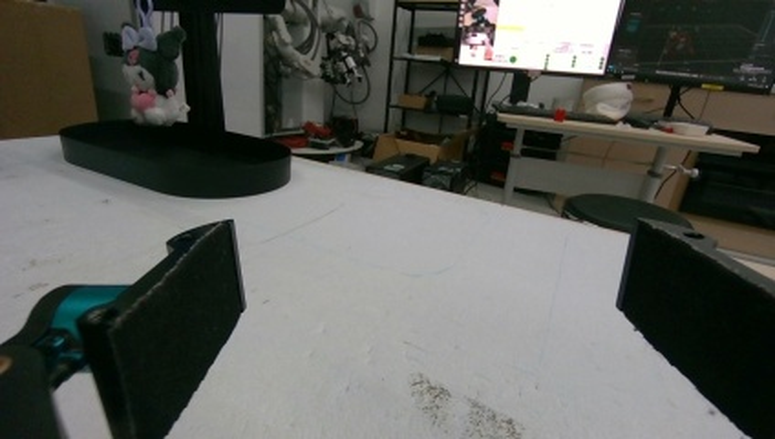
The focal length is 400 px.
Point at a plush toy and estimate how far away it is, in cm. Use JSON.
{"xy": [152, 52], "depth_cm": 48.0}
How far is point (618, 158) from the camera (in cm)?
221.2
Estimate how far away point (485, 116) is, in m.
3.04
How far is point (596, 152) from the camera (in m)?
2.27
